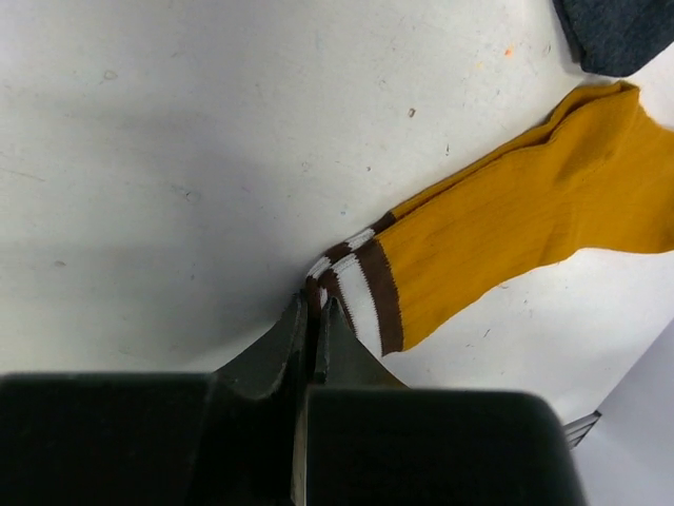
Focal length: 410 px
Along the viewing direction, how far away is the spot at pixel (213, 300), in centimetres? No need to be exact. Around 13 centimetres.
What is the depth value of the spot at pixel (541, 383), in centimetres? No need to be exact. I'd say 39 centimetres.
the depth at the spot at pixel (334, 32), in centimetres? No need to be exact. Somewhere near 11 centimetres.
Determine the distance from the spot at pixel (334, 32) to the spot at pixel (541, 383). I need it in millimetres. Roughly 383 millimetres in a straight line.
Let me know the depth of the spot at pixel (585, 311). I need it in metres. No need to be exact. 0.34 metres.
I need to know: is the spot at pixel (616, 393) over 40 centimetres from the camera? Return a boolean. true
